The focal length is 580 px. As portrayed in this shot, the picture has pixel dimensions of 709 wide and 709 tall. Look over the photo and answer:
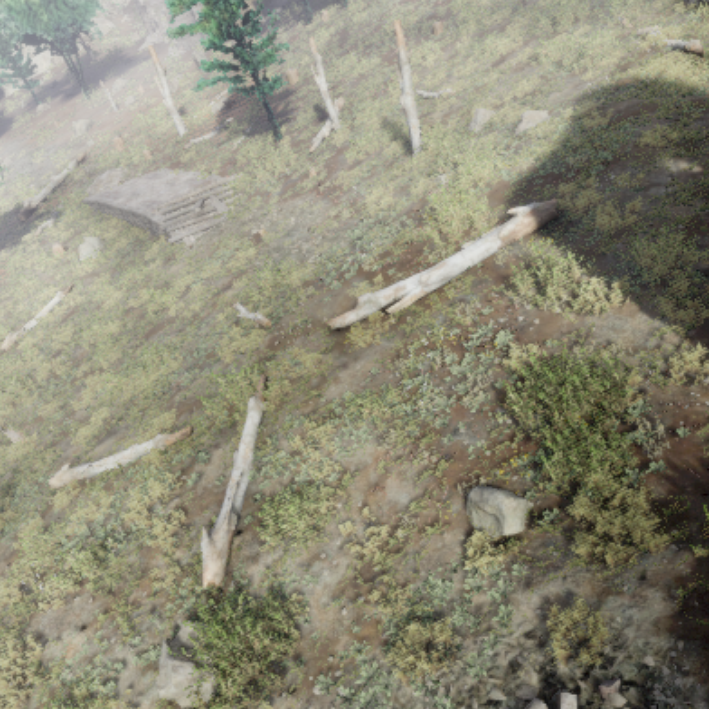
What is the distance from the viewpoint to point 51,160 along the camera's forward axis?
46.4 meters

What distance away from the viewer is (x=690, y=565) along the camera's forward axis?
6586 mm

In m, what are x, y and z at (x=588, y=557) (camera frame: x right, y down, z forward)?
(3.14, 2.73, 7.33)

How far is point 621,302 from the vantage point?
10.7 m

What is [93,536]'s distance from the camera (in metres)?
11.8

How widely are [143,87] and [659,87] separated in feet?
152

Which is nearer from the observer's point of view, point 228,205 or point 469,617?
point 469,617

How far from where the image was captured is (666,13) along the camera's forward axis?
759 inches

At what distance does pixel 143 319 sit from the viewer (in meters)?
20.7

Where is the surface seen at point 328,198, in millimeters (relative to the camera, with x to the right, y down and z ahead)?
(-875, -5442, 21602)

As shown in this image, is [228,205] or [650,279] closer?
[650,279]

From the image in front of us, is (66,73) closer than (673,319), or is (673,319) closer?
(673,319)

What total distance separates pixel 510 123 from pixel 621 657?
15642mm

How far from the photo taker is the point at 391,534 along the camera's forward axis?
29.6 feet

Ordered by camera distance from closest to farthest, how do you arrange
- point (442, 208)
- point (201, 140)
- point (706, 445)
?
point (706, 445)
point (442, 208)
point (201, 140)

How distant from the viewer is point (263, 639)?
836cm

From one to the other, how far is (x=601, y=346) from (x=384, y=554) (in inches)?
204

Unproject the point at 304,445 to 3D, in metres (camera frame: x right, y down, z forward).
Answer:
(-0.95, 1.82, 11.20)

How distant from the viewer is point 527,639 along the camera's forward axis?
6855 mm

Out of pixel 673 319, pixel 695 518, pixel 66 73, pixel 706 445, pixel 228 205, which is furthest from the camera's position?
pixel 66 73

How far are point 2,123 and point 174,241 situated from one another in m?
56.6

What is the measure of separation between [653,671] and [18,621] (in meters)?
11.1

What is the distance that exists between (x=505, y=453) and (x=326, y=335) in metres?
5.62
